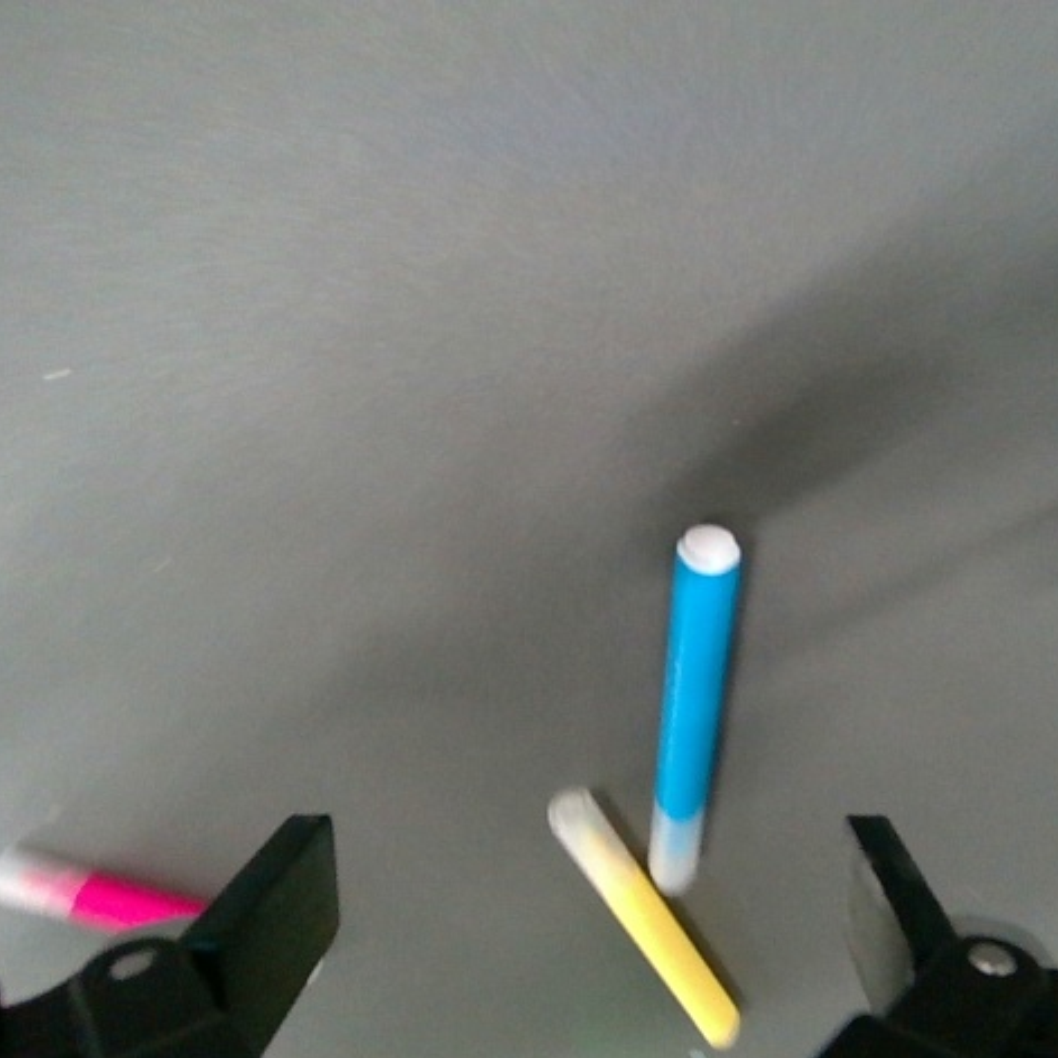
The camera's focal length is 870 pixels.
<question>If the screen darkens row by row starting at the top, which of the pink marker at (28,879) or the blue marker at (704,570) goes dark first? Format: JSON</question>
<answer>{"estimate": "the blue marker"}</answer>
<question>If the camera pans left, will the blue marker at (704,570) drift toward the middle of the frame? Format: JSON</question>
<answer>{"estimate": "no"}</answer>
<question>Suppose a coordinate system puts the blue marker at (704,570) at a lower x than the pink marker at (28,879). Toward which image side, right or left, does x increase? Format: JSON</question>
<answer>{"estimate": "left"}</answer>
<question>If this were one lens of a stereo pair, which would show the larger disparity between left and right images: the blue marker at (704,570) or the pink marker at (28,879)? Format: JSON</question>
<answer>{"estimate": "the blue marker"}</answer>
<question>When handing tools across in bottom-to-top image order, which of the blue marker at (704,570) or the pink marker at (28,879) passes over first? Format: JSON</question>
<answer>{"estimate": "the pink marker"}</answer>
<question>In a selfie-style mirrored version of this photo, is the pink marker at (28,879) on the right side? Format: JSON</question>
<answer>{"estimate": "yes"}</answer>
